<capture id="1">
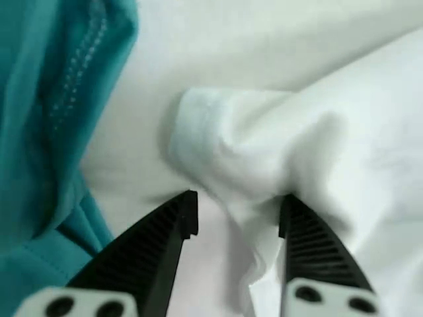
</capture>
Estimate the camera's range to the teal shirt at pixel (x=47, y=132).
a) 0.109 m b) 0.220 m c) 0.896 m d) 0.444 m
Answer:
a
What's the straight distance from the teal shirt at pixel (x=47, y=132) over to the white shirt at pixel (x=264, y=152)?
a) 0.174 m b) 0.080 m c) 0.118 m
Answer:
b
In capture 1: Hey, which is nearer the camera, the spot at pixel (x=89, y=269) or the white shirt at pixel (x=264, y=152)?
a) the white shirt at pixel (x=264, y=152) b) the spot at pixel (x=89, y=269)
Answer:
b
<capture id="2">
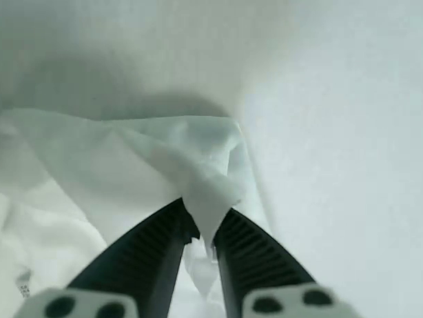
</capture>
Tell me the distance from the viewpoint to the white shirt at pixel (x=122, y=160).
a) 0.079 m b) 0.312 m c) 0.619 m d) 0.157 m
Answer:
d
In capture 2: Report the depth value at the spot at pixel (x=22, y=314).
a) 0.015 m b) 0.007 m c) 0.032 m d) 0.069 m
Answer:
d
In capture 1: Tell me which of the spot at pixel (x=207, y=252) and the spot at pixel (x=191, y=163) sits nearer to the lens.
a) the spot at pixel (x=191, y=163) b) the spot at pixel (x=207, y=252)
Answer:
a
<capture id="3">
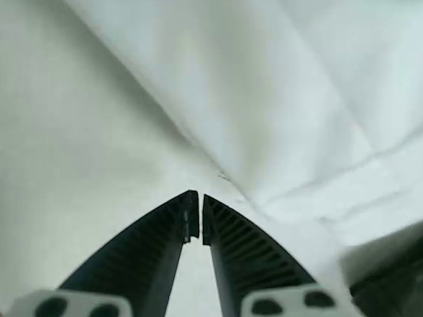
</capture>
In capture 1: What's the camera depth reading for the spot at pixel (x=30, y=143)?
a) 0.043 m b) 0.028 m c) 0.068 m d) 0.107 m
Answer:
d
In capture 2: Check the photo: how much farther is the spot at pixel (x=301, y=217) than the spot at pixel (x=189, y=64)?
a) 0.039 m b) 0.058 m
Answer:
a
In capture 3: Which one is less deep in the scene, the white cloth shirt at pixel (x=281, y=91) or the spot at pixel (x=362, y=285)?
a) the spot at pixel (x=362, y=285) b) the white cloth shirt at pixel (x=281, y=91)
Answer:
b
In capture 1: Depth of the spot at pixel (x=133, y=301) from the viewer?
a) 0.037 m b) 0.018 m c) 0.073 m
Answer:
c
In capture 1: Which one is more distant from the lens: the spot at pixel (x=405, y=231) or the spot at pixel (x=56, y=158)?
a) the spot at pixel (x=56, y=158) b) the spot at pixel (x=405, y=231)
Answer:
b
